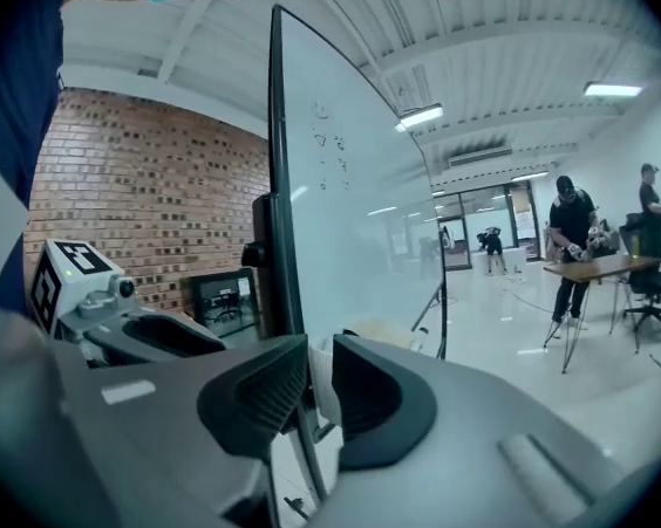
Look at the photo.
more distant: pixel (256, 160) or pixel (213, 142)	pixel (256, 160)
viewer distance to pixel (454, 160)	2.37m
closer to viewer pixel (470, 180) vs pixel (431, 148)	pixel (431, 148)
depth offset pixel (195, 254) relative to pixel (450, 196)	-2.93m
